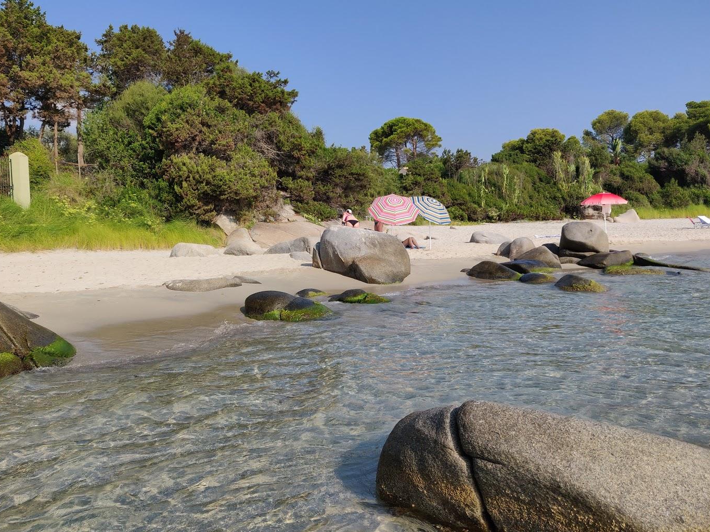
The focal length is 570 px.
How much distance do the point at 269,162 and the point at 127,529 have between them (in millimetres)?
21165

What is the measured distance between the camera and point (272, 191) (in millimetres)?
21317

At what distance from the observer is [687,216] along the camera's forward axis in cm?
3581

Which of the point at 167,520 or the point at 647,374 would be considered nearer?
the point at 167,520

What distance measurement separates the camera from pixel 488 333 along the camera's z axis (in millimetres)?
7838

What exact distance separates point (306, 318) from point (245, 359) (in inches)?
94.6

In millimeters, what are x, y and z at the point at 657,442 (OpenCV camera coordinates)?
(1570, 917, 2998)

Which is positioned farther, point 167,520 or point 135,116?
point 135,116

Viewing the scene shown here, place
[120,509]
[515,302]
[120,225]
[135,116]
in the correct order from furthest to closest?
[135,116] > [120,225] > [515,302] > [120,509]

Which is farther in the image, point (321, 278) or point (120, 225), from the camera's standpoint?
point (120, 225)

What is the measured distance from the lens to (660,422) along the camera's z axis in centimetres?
454

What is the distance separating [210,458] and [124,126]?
64.2 ft

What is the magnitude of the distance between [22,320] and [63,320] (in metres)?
2.09

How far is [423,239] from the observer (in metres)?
23.0

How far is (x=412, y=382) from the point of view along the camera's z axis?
5.56m

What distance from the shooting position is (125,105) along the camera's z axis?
2141 centimetres

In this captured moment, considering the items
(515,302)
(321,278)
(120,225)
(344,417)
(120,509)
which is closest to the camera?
(120,509)

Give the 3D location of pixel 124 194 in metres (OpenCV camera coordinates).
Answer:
(-7.68, -2.39, 18.58)

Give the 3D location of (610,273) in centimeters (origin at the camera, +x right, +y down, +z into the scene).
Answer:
(671, 19, 1499)

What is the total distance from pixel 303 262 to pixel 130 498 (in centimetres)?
1162

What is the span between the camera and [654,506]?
2602mm

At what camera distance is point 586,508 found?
8.76ft

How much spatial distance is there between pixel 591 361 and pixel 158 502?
4906mm
